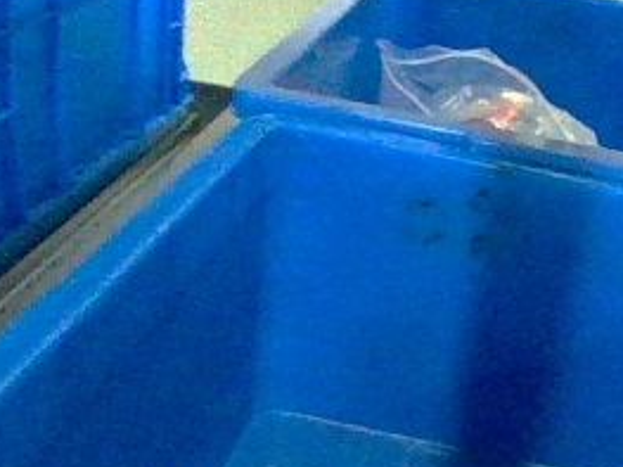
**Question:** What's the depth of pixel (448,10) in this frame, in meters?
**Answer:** 0.87

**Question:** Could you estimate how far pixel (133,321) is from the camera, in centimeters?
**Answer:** 32

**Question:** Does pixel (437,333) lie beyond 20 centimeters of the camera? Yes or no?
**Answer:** Yes.

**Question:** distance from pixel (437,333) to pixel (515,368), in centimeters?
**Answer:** 4

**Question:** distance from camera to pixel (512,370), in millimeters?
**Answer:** 455

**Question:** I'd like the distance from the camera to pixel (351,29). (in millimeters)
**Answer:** 694

